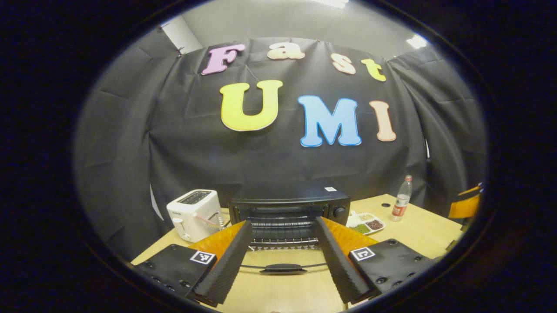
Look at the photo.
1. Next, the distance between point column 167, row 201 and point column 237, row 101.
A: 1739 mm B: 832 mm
B
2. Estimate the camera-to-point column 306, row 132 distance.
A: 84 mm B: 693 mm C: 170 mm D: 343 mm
B
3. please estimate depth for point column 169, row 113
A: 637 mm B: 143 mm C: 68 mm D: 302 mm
A
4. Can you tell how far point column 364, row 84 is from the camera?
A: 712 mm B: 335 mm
A
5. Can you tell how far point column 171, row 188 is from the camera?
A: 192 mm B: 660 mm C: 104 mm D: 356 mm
B
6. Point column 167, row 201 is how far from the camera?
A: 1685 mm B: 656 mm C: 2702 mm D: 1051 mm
B
